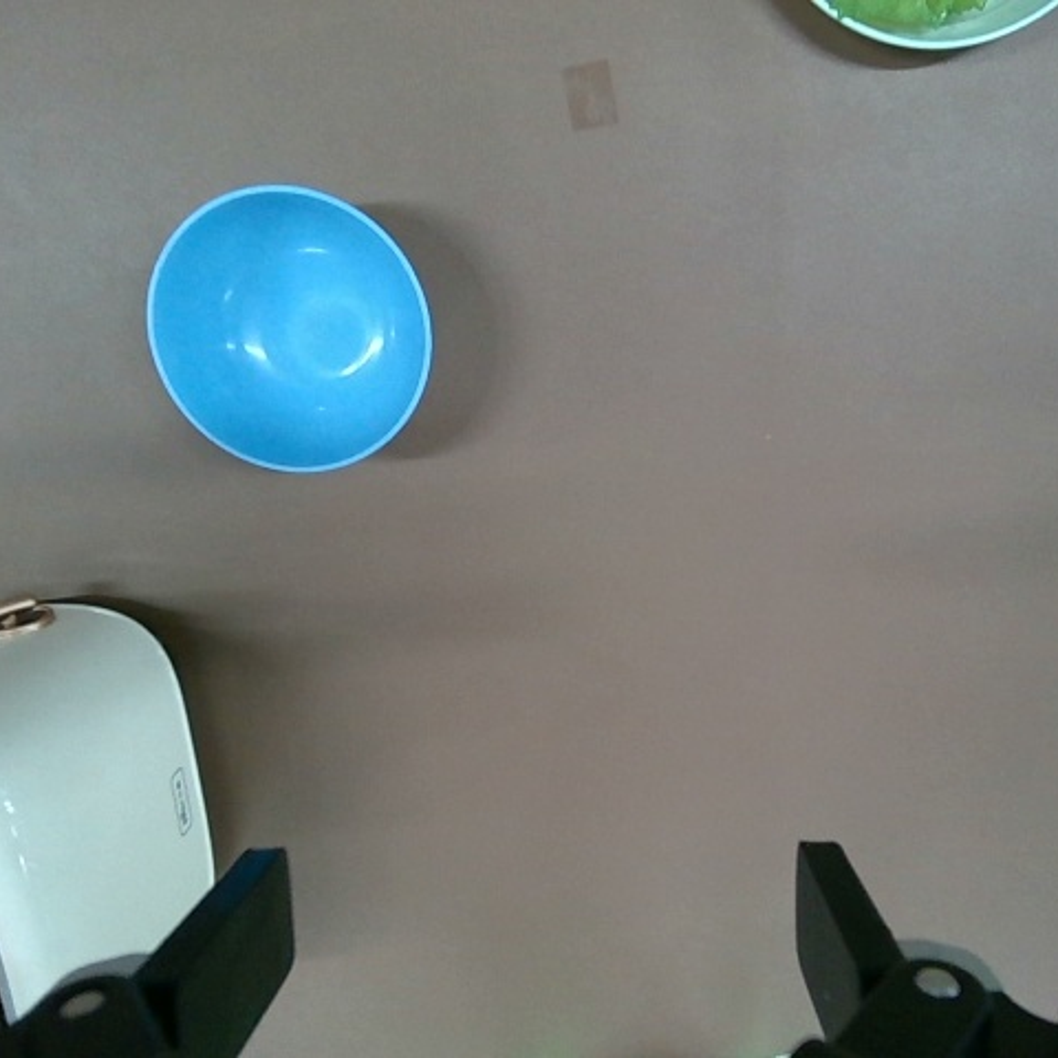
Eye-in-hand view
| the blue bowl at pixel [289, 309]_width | 133 mm. |
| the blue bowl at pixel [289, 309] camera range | 445 mm. |
